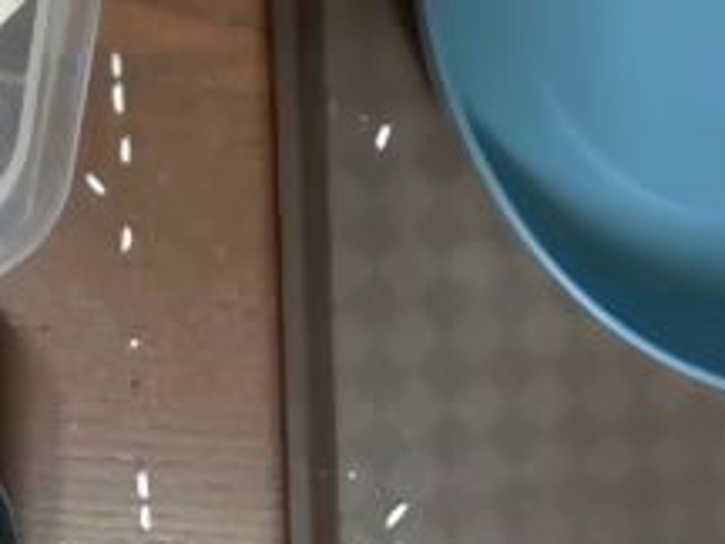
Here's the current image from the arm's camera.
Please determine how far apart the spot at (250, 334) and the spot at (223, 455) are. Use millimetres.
They're about 30 millimetres apart.
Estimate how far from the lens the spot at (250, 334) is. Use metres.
Maybe 0.267 metres.
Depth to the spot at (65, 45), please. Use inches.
That's 9.9 inches.
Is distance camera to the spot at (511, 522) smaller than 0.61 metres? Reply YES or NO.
YES
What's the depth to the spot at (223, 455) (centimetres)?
Estimated at 26.6 centimetres.
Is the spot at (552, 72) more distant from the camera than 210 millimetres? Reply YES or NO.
YES
